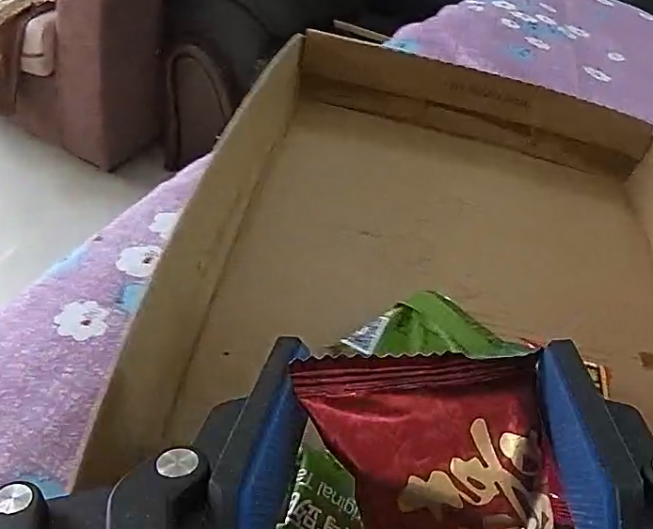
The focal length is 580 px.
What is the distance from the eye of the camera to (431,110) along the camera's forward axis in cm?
29.1

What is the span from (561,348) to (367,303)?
10.3 cm

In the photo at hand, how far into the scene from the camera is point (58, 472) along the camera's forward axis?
0.479ft

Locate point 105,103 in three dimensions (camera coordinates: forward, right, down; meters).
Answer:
(1.260, -0.532, -0.360)

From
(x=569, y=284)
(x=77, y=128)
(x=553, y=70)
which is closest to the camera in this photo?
(x=569, y=284)

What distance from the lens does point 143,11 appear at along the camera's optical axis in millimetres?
1175

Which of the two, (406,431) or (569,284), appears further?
(569,284)

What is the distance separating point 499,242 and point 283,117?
11.7cm

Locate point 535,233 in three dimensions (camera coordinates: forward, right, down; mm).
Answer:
(248, 94, -13)

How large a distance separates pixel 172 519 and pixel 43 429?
10.4 cm

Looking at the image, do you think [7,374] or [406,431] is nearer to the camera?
[406,431]

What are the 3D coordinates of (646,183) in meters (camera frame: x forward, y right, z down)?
(0.272, 0.170, -0.041)

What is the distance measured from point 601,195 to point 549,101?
2.28 inches

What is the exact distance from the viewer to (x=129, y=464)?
0.136 m

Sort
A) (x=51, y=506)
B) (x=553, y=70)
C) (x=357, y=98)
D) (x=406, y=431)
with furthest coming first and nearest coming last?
1. (x=553, y=70)
2. (x=357, y=98)
3. (x=406, y=431)
4. (x=51, y=506)

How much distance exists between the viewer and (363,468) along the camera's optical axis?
4.07 inches

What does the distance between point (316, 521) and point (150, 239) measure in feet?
0.460

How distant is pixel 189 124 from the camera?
4.520 ft

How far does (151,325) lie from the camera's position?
0.496 feet

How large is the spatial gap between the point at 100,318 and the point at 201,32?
1150 mm

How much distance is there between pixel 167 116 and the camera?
140.6cm

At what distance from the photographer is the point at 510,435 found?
103 millimetres

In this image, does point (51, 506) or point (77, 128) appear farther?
point (77, 128)
